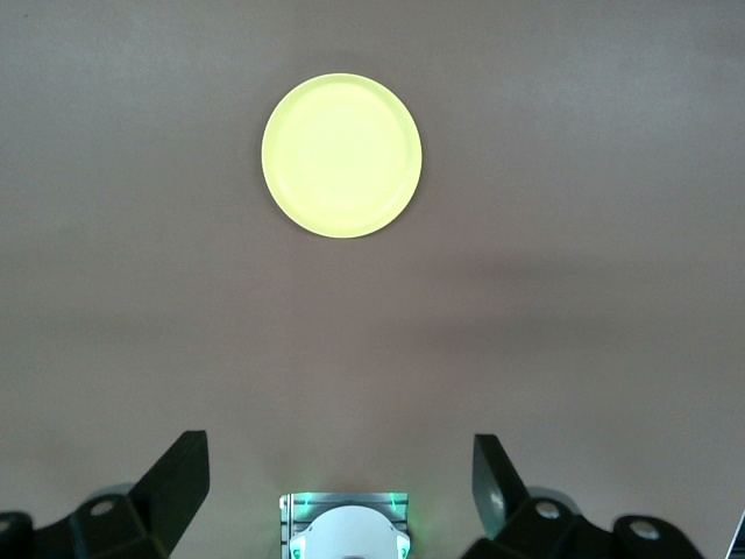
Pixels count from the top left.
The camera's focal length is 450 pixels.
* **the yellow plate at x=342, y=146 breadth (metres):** 0.18
